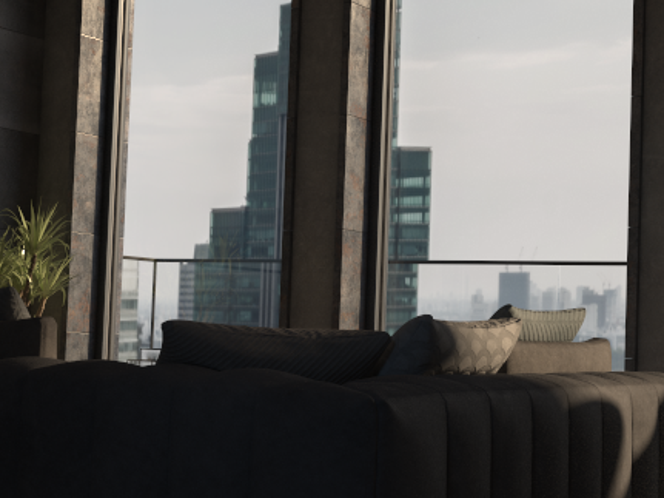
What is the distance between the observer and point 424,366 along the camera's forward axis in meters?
3.08

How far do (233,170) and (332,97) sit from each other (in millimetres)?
932

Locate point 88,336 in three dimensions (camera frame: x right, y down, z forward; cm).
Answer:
(-148, 53, 823)

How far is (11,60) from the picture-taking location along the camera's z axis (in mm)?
8136

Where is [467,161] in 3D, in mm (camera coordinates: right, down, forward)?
(699, -454, 7056)

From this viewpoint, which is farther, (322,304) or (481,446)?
(322,304)

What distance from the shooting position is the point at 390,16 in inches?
290

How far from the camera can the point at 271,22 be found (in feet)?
25.5

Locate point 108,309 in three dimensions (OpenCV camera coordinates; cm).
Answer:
(-137, 37, 829)

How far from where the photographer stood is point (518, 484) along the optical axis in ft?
9.65

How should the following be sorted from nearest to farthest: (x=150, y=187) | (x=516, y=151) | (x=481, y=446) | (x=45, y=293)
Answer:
(x=481, y=446) < (x=516, y=151) < (x=45, y=293) < (x=150, y=187)

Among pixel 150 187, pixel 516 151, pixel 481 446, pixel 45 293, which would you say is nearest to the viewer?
pixel 481 446

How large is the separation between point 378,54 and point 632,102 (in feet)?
5.20

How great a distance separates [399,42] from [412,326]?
4450 millimetres

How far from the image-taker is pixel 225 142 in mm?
7901

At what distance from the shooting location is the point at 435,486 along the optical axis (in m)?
2.60

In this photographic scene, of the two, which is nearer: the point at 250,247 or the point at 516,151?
the point at 516,151

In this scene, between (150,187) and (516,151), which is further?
(150,187)

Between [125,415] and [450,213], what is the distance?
446 centimetres

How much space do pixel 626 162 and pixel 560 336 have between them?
2.76 meters

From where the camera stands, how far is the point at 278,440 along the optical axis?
257cm

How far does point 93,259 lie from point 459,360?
5391 mm

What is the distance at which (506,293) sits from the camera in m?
6.89
